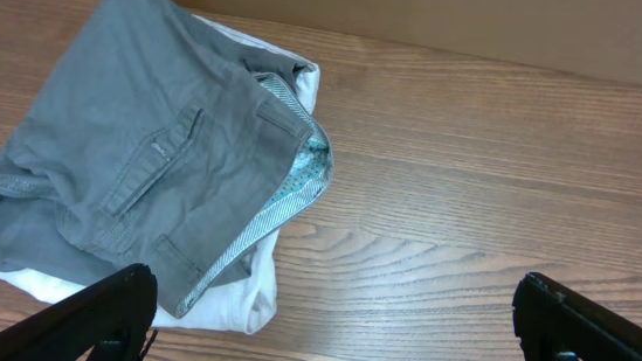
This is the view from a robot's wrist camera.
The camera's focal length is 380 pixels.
Question: State the lateral offset of the wrinkled grey cloth seen at (135, 175) with respect to the gripper tips.
Answer: left: 6.7 inches

Question: Depth to the wrinkled grey cloth seen at (135, 175), please.
Answer: 12.4 inches

